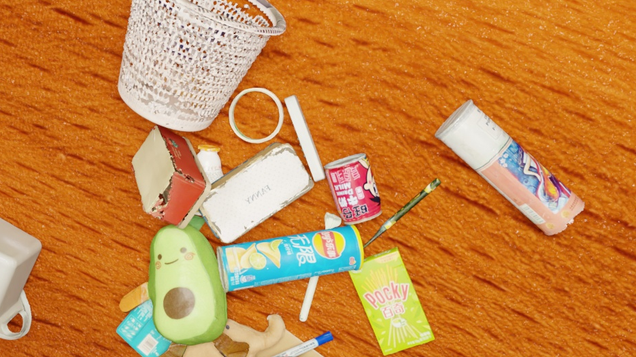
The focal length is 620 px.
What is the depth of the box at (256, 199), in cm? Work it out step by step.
Opposite edges: (207, 224), (301, 161)
Real span across the view ~ 17.2 cm
Span in pixels = sqrt((301 - 207)**2 + (224 - 161)**2) = 113 px
Distance = focal length * real span / span in pixels = 620 * 17.2 / 113 = 94.4 cm
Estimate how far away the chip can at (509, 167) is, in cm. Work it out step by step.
Opposite edges: (449, 116), (569, 223)
Real span across the view ~ 22.9 cm
Span in pixels = sqrt((569 - 449)**2 + (223 - 116)**2) = 161 px
Distance = focal length * real span / span in pixels = 620 * 22.9 / 161 = 88.2 cm
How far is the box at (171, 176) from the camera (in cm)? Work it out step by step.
Opposite edges: (189, 142), (145, 212)
Real span across the view ~ 12.4 cm
Span in pixels = sqrt((189 - 145)**2 + (212 - 142)**2) = 83 px
Distance = focal length * real span / span in pixels = 620 * 12.4 / 83 = 92.6 cm
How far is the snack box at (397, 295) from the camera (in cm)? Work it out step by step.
Opposite edges: (371, 256), (410, 348)
Real span across the view ~ 15.7 cm
Span in pixels = sqrt((410 - 371)**2 + (348 - 256)**2) = 100 px
Distance = focal length * real span / span in pixels = 620 * 15.7 / 100 = 97.3 cm
